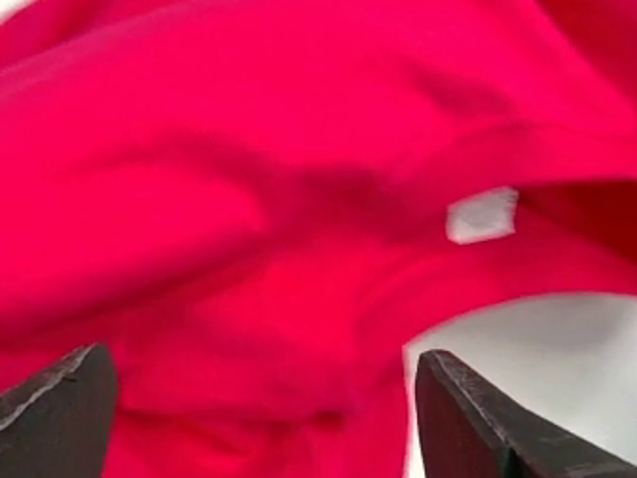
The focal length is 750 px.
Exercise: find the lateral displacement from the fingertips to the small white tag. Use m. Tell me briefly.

0.078 m to the right, approximately.

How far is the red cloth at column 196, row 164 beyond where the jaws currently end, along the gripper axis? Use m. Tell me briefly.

I'd say 0.079 m.

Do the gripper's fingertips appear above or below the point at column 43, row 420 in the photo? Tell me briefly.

The gripper's fingertips appear above the point at column 43, row 420 in the photo.

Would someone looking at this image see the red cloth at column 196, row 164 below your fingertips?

No.

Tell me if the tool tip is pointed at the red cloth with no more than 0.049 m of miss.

yes

